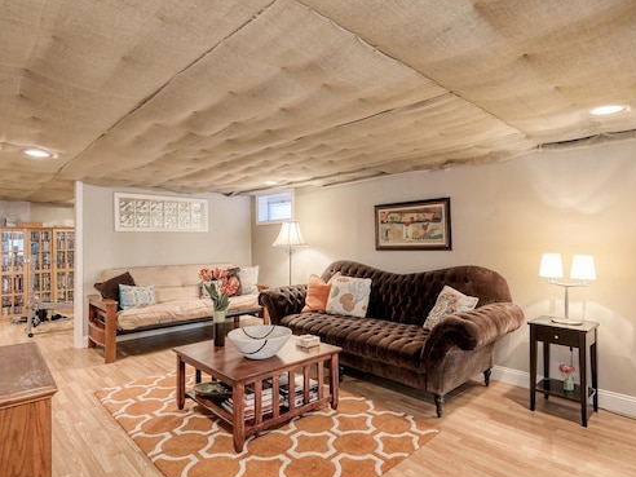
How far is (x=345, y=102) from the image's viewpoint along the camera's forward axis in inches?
82.1

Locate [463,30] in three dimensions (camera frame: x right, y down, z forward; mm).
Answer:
(527, -755, 1368)

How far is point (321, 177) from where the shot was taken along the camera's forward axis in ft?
15.0

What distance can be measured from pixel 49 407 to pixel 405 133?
2.48 m

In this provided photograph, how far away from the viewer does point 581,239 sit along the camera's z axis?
300 cm

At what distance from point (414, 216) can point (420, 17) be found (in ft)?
9.59

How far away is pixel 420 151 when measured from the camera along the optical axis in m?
3.26

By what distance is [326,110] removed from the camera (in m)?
2.20

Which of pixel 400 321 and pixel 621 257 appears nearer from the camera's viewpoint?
pixel 621 257

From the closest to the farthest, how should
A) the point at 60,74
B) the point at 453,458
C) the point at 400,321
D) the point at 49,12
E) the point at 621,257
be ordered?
the point at 49,12 < the point at 60,74 < the point at 453,458 < the point at 621,257 < the point at 400,321

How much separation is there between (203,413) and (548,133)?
3.24 metres

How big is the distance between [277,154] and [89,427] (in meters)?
2.46

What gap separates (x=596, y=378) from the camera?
2.85 m

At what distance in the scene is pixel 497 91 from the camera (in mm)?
1926

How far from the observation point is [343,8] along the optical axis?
1.24 meters

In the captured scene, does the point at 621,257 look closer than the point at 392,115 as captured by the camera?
No

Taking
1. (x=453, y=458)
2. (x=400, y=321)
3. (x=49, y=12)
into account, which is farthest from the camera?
(x=400, y=321)

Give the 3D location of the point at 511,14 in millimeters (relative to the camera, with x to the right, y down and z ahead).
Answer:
(656, -760, 1279)

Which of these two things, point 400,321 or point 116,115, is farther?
point 400,321

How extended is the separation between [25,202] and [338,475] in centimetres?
754

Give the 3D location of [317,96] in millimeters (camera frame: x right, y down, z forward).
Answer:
(-3, -751, 2005)

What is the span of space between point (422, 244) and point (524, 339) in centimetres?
127

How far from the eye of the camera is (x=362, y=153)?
10.9 feet
